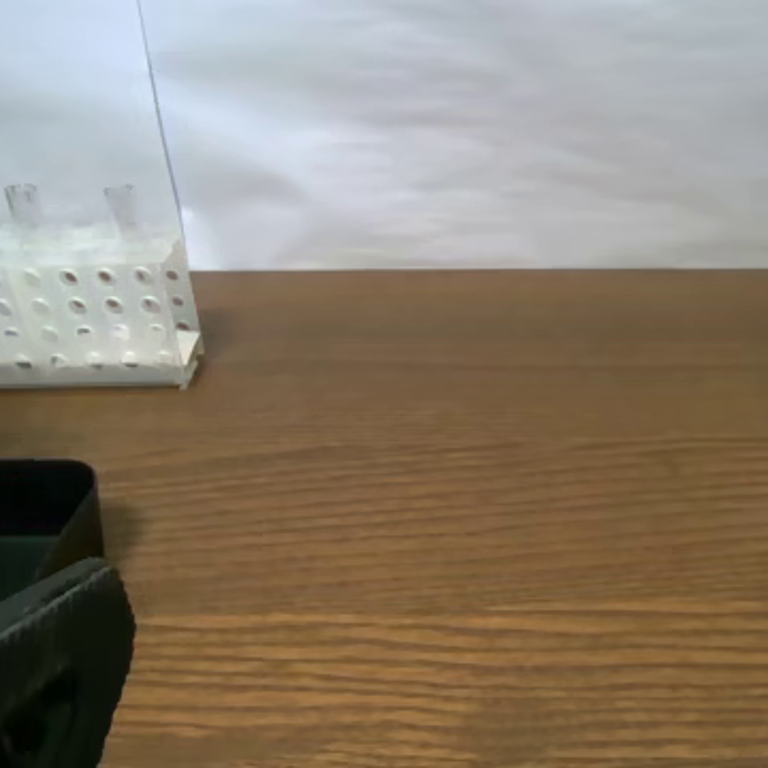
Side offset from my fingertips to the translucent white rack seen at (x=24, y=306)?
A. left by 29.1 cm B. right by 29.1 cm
A
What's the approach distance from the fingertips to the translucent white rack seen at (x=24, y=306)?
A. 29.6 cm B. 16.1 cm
A
